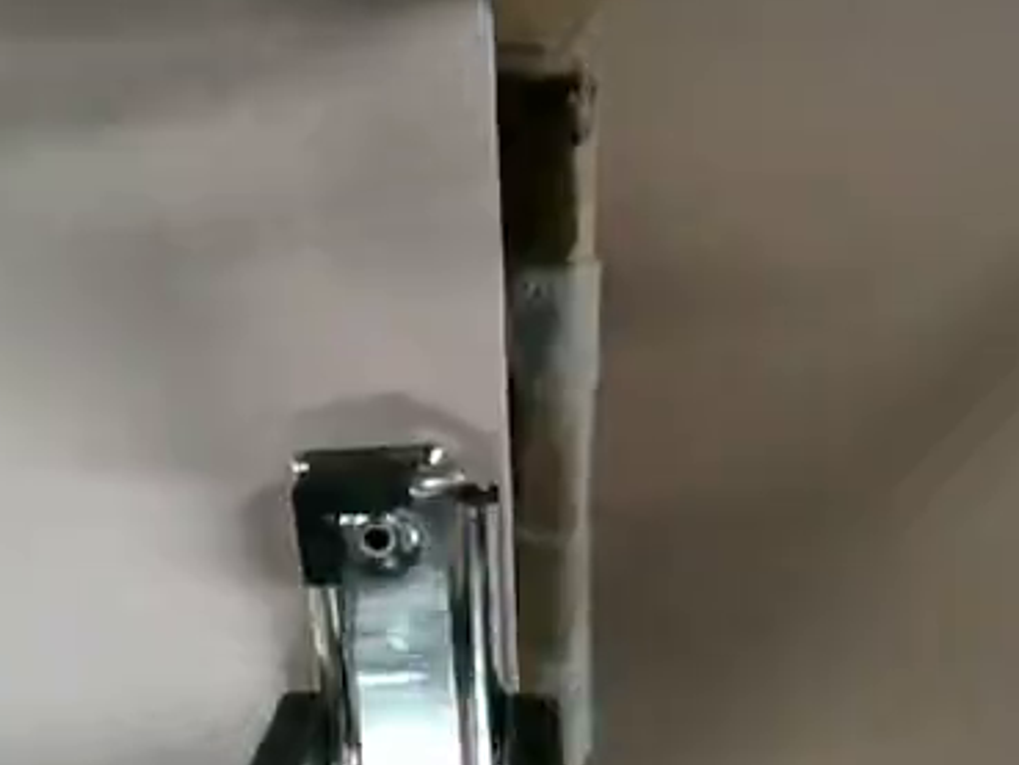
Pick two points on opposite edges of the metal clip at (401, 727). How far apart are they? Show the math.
Actual span: about 2.2 cm
Opposite edges: (334, 736), (496, 716)
Span in the image = sqrt((496 - 334)^2 + (736 - 716)^2) = 163 px
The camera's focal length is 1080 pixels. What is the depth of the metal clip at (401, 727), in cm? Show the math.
Distance from the camera = focal length * actual span / span in the image = 1080 * 2.2 / 163 = 14.6 cm
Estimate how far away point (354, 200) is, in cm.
15.0
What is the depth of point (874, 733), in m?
0.481
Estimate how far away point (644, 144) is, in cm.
37.9
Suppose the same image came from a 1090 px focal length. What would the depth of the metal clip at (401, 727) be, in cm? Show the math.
Distance from the camera = focal length * actual span / span in the image = 1090 * 2.2 / 163 = 14.7 cm
